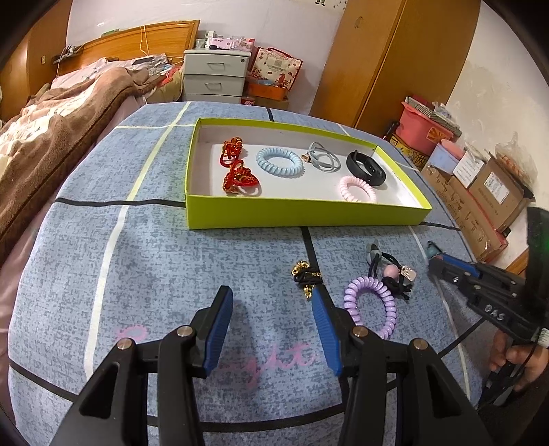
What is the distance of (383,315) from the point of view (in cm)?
14.4

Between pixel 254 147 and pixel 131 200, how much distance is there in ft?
0.528

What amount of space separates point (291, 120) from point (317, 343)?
0.355 metres

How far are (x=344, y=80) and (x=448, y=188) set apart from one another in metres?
0.942

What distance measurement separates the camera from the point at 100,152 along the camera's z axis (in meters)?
0.188

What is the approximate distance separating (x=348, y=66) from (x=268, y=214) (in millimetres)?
1381

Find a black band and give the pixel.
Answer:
(365, 166)

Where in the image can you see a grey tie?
[325, 158]

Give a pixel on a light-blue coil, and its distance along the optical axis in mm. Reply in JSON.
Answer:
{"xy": [279, 161], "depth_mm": 237}

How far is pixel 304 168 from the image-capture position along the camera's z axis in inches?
9.42

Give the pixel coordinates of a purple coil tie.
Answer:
(372,303)

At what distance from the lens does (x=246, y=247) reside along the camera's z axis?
15.5 cm

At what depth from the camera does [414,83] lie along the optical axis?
703mm

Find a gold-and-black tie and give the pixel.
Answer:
(304,276)

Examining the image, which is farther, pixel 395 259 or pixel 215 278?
pixel 395 259

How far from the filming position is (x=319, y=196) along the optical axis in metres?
0.211

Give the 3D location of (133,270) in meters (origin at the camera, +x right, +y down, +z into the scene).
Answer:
(-0.094, 0.023, 0.121)

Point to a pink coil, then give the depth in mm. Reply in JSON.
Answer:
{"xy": [357, 190], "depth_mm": 239}

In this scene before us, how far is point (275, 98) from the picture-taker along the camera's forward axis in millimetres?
1333

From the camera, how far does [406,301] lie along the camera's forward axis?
0.511ft

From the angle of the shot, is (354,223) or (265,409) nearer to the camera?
(265,409)

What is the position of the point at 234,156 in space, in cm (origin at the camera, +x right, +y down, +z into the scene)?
(-4.0, -8.8, 21.8)

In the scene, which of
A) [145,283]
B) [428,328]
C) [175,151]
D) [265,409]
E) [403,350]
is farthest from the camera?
[175,151]
